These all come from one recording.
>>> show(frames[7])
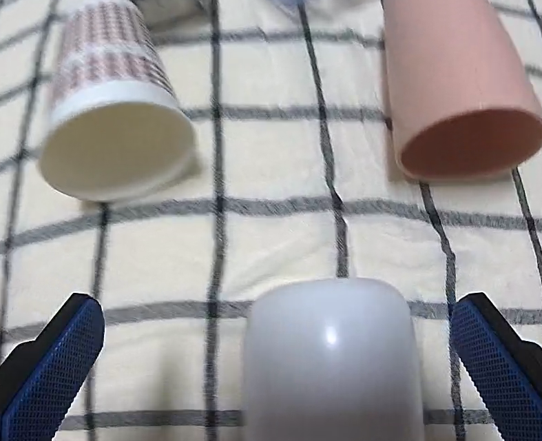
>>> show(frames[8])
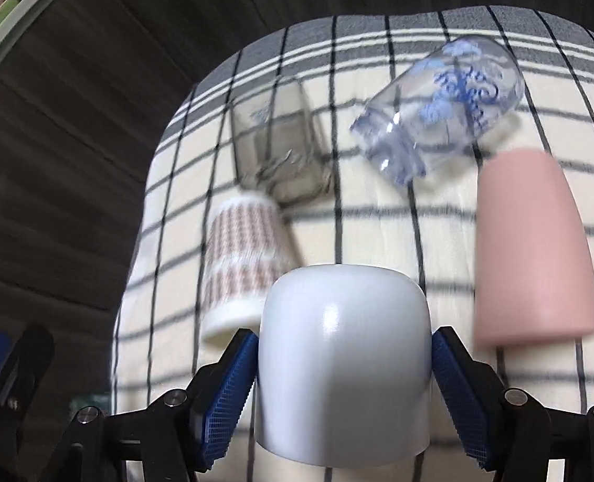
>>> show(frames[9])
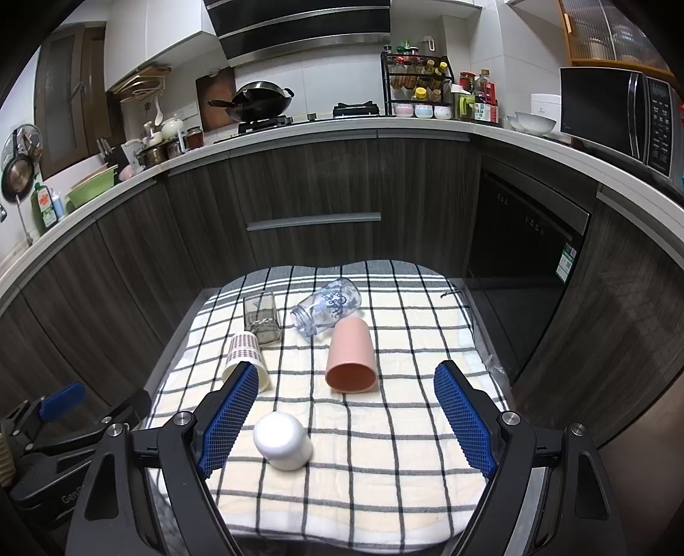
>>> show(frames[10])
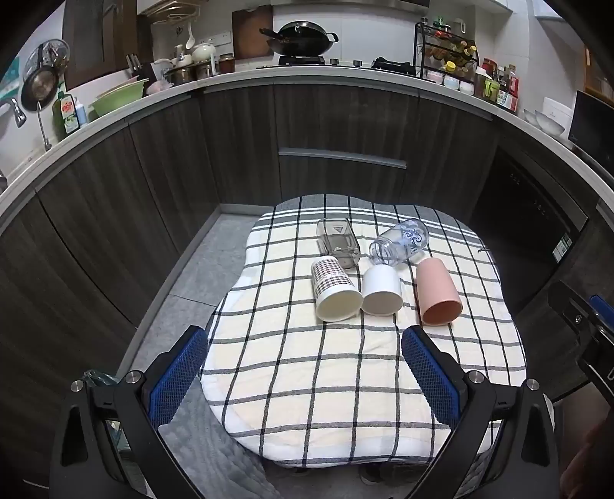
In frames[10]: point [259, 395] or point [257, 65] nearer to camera Point [259, 395] is closer to the camera.
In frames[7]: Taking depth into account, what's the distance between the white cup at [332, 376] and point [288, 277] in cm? Close to 8 cm.
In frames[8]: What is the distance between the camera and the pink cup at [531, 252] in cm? 12 cm.
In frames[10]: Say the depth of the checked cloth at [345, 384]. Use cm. It's roughly 30 cm from the lens.
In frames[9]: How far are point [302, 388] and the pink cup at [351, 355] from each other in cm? It comes to 11 cm.
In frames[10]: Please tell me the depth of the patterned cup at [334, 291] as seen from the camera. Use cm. It's 33 cm away.
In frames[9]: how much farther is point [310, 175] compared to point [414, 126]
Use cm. Point [310, 175] is farther by 16 cm.
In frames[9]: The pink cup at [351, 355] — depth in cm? 35 cm or so.
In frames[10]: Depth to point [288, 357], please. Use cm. I'd say 33 cm.
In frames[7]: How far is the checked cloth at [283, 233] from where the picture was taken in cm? 21 cm, roughly.
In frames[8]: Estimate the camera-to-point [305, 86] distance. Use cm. About 30 cm.
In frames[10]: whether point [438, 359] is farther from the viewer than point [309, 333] no
